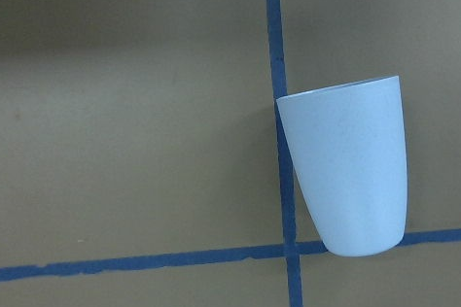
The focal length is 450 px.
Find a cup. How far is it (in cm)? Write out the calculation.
Location: (344, 128)
Edges: (336, 85), (368, 254)
Apparent size = sqrt((368 - 336)^2 + (254 - 85)^2) = 172 px
Physical size: about 10.6 cm
Depth = focal length * physical size / apparent size = 450 * 10.6 / 172 = 27.7 cm
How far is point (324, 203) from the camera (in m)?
0.270
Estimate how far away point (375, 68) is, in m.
0.329
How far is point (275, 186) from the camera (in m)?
0.326
